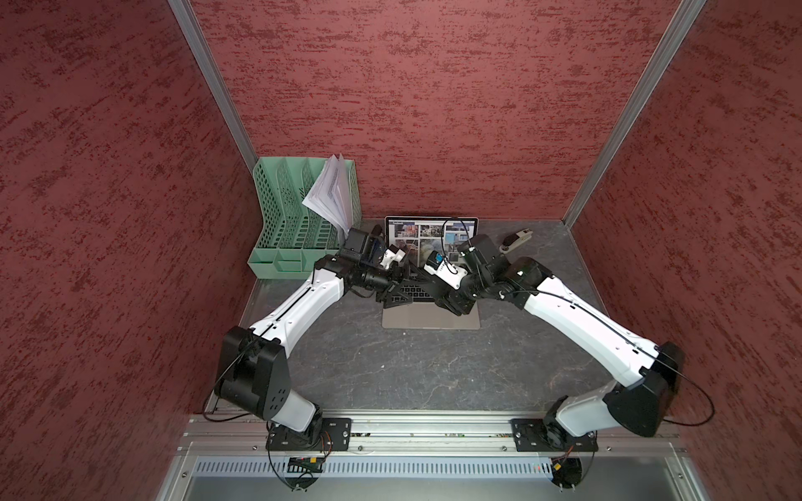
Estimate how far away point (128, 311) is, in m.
0.598
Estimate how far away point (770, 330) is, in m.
0.569
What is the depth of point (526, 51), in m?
0.791
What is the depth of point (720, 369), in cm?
65.9
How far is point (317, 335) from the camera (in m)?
0.925
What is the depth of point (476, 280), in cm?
61.7
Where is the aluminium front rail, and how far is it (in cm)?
(453, 437), 76.8 cm
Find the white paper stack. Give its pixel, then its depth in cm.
(331, 194), 89.3 cm
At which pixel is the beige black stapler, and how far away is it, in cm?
(510, 241), 111.0 cm
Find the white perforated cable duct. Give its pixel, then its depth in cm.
(539, 467), 71.9 cm
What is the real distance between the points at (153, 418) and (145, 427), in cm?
2.0
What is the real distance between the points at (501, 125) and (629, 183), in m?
0.435
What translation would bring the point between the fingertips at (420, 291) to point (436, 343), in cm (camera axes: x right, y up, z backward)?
5.5, -17.7, -14.5
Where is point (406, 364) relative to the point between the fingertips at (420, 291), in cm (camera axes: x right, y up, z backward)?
-3.5, -22.3, -10.4
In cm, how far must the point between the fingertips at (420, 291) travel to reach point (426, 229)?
28.3
